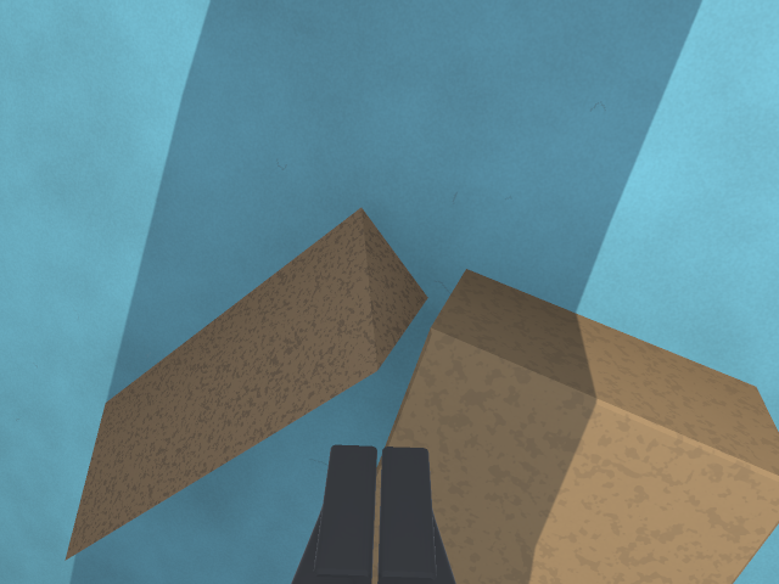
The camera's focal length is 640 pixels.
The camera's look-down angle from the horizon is 64 deg.
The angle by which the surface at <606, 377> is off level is 90 deg.
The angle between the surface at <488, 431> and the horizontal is 0 deg.
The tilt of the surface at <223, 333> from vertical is 34 deg.
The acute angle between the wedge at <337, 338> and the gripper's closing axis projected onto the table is 40 deg.
